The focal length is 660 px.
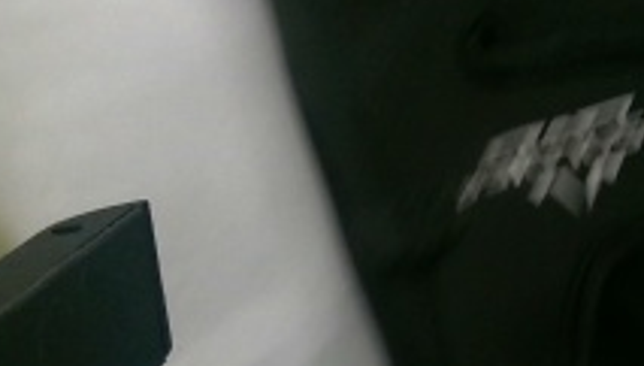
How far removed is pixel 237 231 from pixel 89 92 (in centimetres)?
5.0

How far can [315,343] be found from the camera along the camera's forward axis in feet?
0.442

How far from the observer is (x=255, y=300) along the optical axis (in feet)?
0.459

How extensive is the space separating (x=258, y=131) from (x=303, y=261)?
34mm

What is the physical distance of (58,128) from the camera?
6.39 inches

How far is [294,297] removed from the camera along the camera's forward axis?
0.139 meters

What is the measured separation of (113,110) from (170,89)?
1.4 centimetres

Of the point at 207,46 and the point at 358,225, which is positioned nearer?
the point at 358,225

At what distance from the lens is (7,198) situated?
0.155 m

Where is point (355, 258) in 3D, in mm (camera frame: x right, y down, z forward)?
(7, 16, 141)

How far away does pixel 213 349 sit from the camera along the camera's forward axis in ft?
0.446

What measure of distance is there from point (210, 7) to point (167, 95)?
1.08 inches

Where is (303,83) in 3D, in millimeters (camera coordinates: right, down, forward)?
(-3, -23, 157)

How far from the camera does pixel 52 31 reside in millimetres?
175

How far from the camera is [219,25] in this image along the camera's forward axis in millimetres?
174

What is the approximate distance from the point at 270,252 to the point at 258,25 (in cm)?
6.1

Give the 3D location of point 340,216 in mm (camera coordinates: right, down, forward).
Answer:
(4, 7, 145)

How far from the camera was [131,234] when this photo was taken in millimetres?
83
